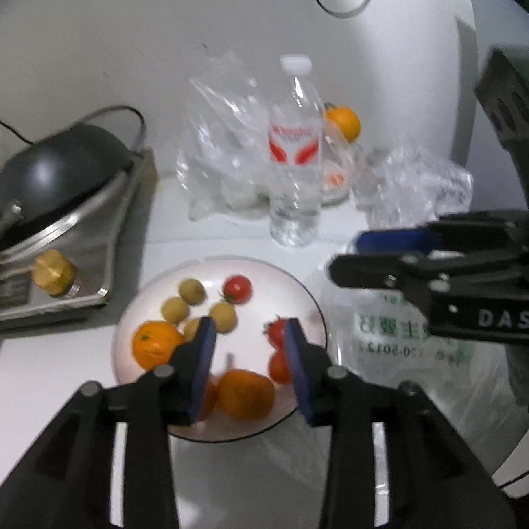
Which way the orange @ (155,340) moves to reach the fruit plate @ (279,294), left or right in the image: right.
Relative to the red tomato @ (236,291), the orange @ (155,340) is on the left in the image.
